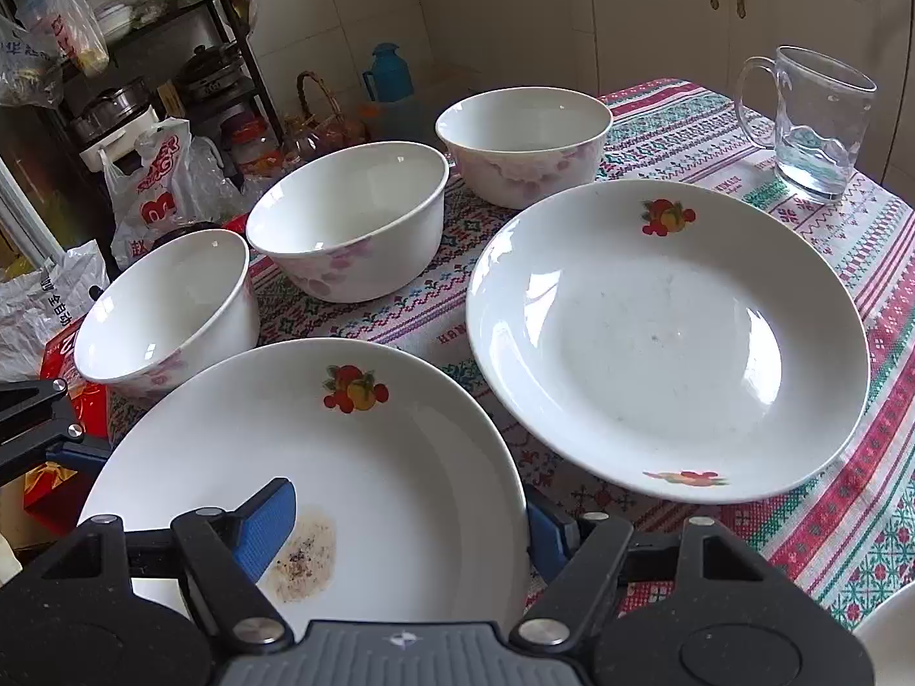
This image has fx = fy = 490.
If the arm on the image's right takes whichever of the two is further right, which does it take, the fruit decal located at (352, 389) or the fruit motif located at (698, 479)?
The fruit motif
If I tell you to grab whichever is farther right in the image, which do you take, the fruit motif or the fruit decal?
The fruit motif
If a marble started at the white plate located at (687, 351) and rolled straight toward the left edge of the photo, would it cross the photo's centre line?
Yes
